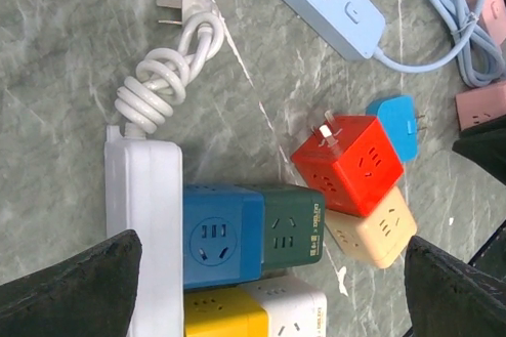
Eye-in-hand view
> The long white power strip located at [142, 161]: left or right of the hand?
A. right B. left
B.
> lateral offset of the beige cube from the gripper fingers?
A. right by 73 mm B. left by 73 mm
A.
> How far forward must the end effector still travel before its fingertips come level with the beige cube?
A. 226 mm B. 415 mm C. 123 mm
C.
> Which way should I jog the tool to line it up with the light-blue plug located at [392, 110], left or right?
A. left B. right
B.
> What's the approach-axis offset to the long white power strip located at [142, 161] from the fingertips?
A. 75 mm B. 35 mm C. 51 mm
A.
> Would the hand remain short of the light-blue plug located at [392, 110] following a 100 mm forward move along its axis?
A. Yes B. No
A.
